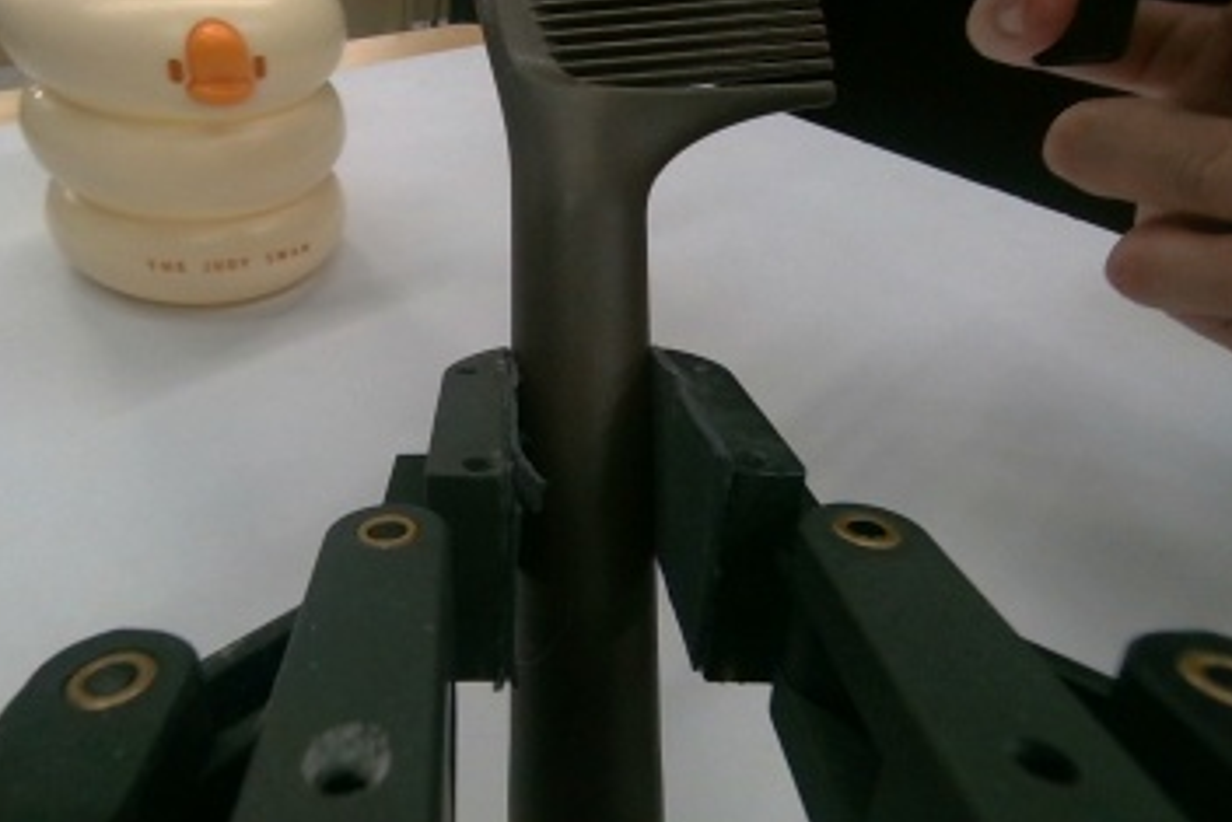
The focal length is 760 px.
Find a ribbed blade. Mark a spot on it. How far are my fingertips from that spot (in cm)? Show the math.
Where the fingertips would meet: pixel (572, 419), depth ≈ 11.2 cm
Ribbed blade: pixel (642, 36), depth ≈ 10.3 cm
Ahead = object depth - fingertip depth = 10.3 - 11.2 = -0.9 cm
Right of the fingertips ≈ 0.9 cm
Down from the fingertips ≈ -5.2 cm
Distance = √(ahead² + right² + down²) = √((-0.9)² + 0.9² + (-5.2)²) = 5.4 cm
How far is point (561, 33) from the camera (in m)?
0.105
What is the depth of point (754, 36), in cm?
10.1
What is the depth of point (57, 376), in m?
0.231
